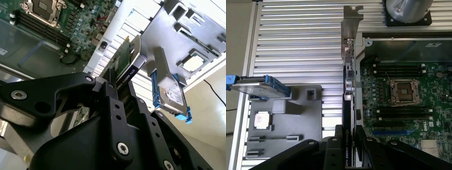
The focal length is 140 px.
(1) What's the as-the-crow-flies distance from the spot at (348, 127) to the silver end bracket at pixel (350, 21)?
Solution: 0.121 m.
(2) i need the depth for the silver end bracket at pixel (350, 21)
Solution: 0.159 m.
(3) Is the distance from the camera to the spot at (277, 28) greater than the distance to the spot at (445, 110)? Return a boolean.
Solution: True
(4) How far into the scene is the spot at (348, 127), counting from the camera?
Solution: 0.157 m.
